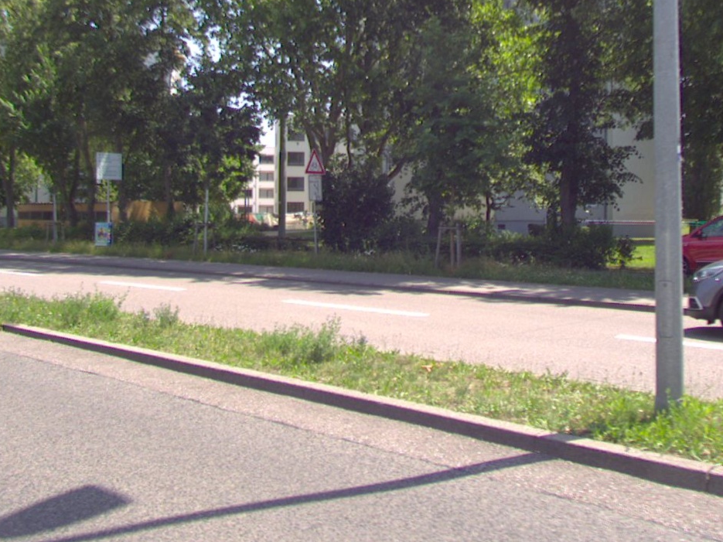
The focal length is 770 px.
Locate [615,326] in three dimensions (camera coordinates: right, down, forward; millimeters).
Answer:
(3356, 707, 10209)

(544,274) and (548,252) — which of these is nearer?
(544,274)

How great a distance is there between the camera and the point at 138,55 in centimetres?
3216

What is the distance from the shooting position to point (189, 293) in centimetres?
1420

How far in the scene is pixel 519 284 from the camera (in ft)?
52.7

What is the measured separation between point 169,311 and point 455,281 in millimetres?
7370

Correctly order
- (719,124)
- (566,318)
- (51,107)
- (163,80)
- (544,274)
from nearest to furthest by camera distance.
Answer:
1. (566,318)
2. (544,274)
3. (719,124)
4. (51,107)
5. (163,80)

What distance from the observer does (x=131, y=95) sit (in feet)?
125

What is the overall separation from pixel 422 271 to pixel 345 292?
4.54 metres

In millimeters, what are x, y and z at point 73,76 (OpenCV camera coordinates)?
(-12996, -8574, 34457)

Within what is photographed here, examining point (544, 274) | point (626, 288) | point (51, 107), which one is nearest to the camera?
point (626, 288)

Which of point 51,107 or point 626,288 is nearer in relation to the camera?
point 626,288

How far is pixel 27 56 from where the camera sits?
3521 centimetres

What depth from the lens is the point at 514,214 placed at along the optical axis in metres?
55.0

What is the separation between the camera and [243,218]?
108 ft

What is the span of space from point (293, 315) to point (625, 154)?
14.6m

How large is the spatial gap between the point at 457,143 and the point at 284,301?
8.26 m

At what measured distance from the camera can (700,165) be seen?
5030 cm

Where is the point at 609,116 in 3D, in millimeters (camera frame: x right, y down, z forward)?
(8588, -5181, 26160)

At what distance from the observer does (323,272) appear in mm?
19465

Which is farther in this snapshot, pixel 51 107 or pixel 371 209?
pixel 51 107

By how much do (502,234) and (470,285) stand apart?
7848 millimetres

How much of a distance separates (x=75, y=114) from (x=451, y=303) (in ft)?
98.6
